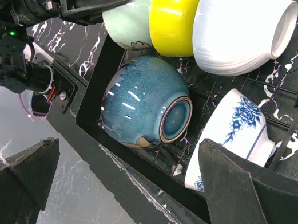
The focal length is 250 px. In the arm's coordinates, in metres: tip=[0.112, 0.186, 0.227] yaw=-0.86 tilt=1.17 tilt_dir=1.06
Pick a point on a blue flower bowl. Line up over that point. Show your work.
Blue flower bowl: at (234, 139)
Where the gripper would land: (236, 149)
Offset right in the picture: about 0.031 m
Offset up in the picture: about 0.005 m
Picture right, in the arm's axes = (cos(yaw), sin(yaw)) = (cos(-0.86), sin(-0.86)) = (0.652, -0.758)
Picture up, in the arm's axes = (-sin(yaw), cos(yaw)) = (0.758, 0.652)
Move = offset right * picture right + offset up * picture up = 0.031 * (0.652, -0.758) + 0.005 * (0.758, 0.652) = (0.024, -0.020) m
Goal = tip + move = (0.112, 0.186) + (0.024, -0.020) = (0.136, 0.166) m
Length of the move = sqrt(0.024^2 + (-0.020)^2) = 0.031 m
Lined up before moving (within 0.02 m)? 0.031 >= 0.02, so no
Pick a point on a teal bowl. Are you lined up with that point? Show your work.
Teal bowl: at (143, 108)
Where the gripper would land: (236, 149)
Offset right in the picture: about -0.061 m
Offset up in the picture: about 0.044 m
Picture right, in the arm's axes = (cos(yaw), sin(yaw)) = (cos(-0.86), sin(-0.86)) = (0.652, -0.758)
Picture up, in the arm's axes = (-sin(yaw), cos(yaw)) = (0.758, 0.652)
Move = offset right * picture right + offset up * picture up = -0.061 * (0.652, -0.758) + 0.044 * (0.758, 0.652) = (-0.006, 0.075) m
Goal = tip + move = (0.112, 0.186) + (-0.006, 0.075) = (0.106, 0.261) m
Length of the move = sqrt((-0.006)^2 + 0.075^2) = 0.075 m
Lined up (within 0.02 m)? 0.075 >= 0.02, so no
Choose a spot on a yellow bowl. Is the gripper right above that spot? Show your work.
Yellow bowl: at (177, 10)
Where the gripper would land: (236, 149)
Offset right in the picture: about -0.019 m
Offset up in the picture: about 0.145 m
Picture right, in the arm's axes = (cos(yaw), sin(yaw)) = (cos(-0.86), sin(-0.86)) = (0.652, -0.758)
Picture up, in the arm's axes = (-sin(yaw), cos(yaw)) = (0.758, 0.652)
Move = offset right * picture right + offset up * picture up = -0.019 * (0.652, -0.758) + 0.145 * (0.758, 0.652) = (0.098, 0.109) m
Goal = tip + move = (0.112, 0.186) + (0.098, 0.109) = (0.210, 0.295) m
Length of the move = sqrt(0.098^2 + 0.109^2) = 0.147 m
Lined up (within 0.02 m)? 0.147 >= 0.02, so no
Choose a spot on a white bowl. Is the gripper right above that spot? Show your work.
White bowl: at (240, 22)
Where the gripper would land: (236, 149)
Offset right in the picture: about 0.045 m
Offset up in the picture: about 0.108 m
Picture right, in the arm's axes = (cos(yaw), sin(yaw)) = (cos(-0.86), sin(-0.86)) = (0.652, -0.758)
Picture up, in the arm's axes = (-sin(yaw), cos(yaw)) = (0.758, 0.652)
Move = offset right * picture right + offset up * picture up = 0.045 * (0.652, -0.758) + 0.108 * (0.758, 0.652) = (0.111, 0.036) m
Goal = tip + move = (0.112, 0.186) + (0.111, 0.036) = (0.223, 0.222) m
Length of the move = sqrt(0.111^2 + 0.036^2) = 0.117 m
Lined up (within 0.02 m)? 0.117 >= 0.02, so no
